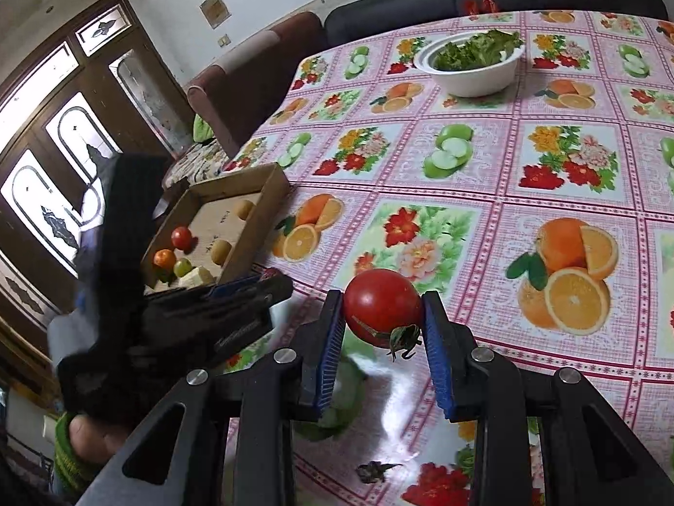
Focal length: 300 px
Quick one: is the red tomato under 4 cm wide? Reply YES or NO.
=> YES.
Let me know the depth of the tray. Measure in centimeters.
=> 29.0 cm.
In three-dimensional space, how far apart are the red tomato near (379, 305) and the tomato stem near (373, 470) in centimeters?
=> 11.8 cm.
